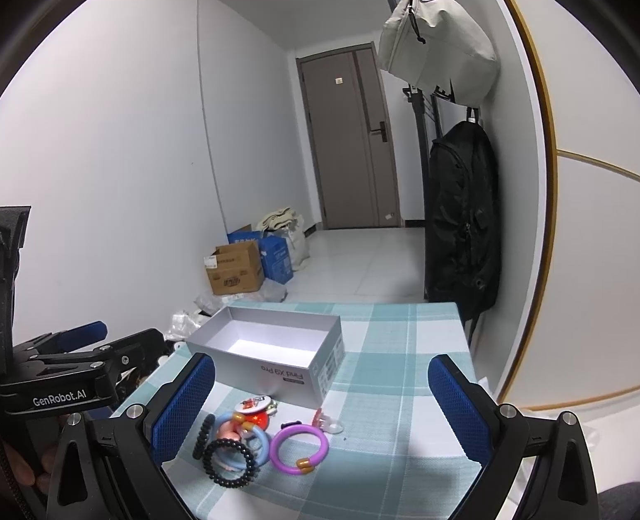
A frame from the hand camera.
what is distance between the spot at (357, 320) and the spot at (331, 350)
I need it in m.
0.130 m
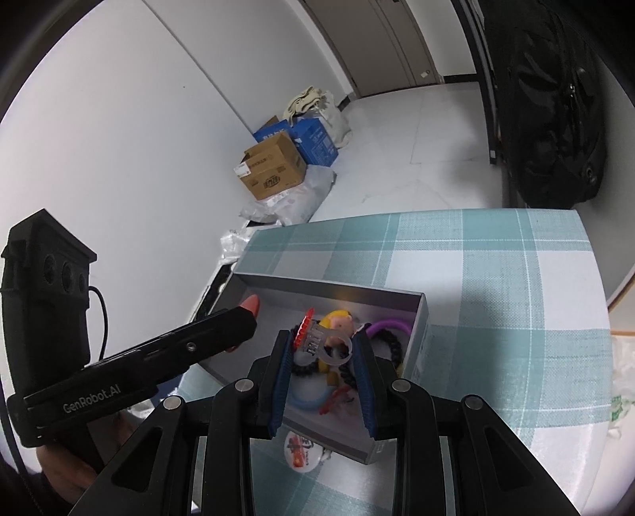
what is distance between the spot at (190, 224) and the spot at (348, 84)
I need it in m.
2.045 m
